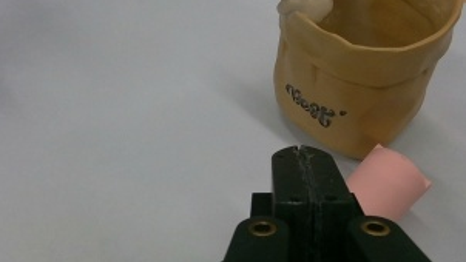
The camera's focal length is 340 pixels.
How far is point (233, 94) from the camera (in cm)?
22.6
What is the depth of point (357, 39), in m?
0.191
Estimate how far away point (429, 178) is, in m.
0.179
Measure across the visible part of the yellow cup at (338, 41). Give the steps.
True size: about 7.0 cm
Opposite edges: (287, 16), (427, 84)
Size in the image = sqrt((427 - 287)^2 + (84 - 16)^2) = 156 px
